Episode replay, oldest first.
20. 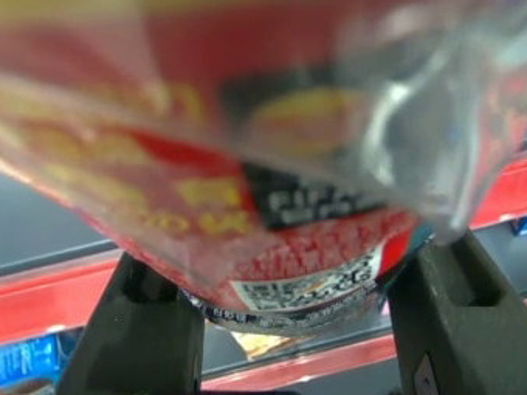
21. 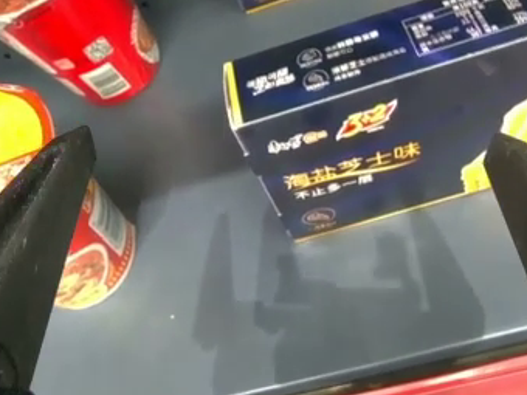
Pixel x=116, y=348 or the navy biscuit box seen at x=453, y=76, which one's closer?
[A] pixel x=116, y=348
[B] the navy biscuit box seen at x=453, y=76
[B] the navy biscuit box seen at x=453, y=76
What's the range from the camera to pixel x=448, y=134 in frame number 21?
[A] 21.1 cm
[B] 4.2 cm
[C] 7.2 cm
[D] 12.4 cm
[A] 21.1 cm
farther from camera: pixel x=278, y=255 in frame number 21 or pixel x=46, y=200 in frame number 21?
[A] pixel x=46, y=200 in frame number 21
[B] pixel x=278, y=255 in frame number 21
[B] pixel x=278, y=255 in frame number 21
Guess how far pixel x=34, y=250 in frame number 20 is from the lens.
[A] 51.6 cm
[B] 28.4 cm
[B] 28.4 cm
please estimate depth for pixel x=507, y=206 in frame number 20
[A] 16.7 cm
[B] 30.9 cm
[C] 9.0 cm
[B] 30.9 cm
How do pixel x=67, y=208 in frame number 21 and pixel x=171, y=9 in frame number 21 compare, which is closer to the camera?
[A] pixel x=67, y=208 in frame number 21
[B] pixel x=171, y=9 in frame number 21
[A] pixel x=67, y=208 in frame number 21
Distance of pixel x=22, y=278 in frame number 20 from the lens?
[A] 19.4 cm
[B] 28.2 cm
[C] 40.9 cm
[B] 28.2 cm
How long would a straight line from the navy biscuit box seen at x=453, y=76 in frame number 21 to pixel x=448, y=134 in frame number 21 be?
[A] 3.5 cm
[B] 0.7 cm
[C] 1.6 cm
[A] 3.5 cm
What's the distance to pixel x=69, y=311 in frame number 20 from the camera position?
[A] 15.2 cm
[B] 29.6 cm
[B] 29.6 cm
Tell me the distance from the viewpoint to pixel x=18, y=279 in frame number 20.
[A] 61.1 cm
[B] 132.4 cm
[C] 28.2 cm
[C] 28.2 cm
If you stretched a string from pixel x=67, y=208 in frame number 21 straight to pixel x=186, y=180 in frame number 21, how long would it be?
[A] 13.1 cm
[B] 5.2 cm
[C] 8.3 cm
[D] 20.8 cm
[D] 20.8 cm
